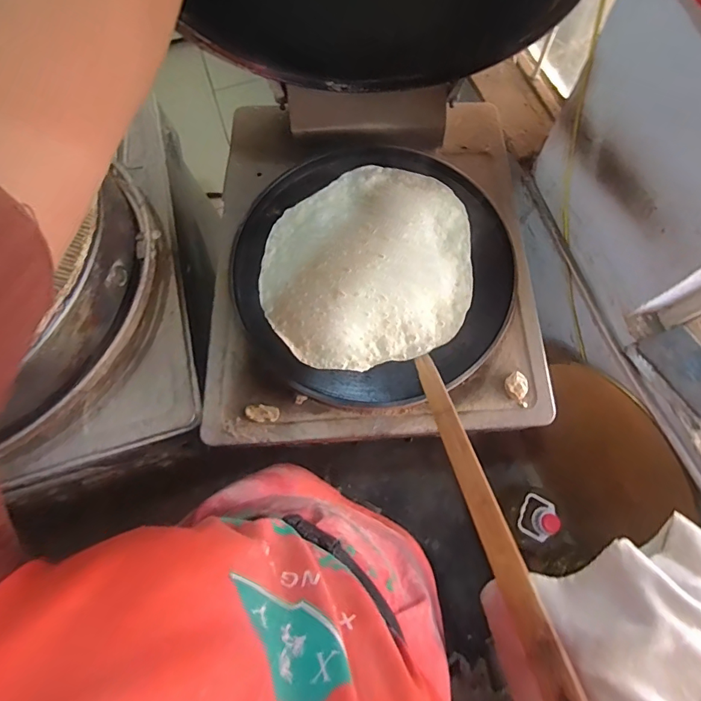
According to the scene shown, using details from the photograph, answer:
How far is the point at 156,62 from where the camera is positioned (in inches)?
9.71

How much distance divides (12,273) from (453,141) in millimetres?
944

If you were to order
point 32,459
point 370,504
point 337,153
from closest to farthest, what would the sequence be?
point 32,459, point 337,153, point 370,504

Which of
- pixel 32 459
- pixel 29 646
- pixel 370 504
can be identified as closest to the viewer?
pixel 29 646

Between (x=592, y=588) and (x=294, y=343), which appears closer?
(x=592, y=588)

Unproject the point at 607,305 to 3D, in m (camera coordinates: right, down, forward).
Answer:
(0.577, -0.105, 0.916)

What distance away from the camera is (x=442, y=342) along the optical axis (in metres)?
0.79

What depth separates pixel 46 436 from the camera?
2.779 feet

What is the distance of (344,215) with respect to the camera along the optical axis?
33.53 inches

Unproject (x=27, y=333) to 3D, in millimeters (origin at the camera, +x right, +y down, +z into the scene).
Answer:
(-161, -13, 247)

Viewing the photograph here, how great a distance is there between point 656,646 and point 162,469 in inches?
42.94

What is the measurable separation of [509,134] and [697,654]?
1.01 meters

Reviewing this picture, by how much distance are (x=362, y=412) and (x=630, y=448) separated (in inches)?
26.23

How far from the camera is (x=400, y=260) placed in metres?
0.80

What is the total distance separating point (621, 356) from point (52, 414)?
105.6 centimetres

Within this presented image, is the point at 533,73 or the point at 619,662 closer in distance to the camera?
the point at 619,662

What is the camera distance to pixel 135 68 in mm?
238

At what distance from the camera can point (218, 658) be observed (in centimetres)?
24.1

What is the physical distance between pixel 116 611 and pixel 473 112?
3.490 ft

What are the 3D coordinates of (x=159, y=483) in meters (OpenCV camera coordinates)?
(-0.463, 0.314, 1.247)

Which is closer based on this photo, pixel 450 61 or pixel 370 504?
pixel 450 61

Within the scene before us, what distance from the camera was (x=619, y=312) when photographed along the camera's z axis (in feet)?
2.92

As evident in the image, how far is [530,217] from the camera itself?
1122 millimetres
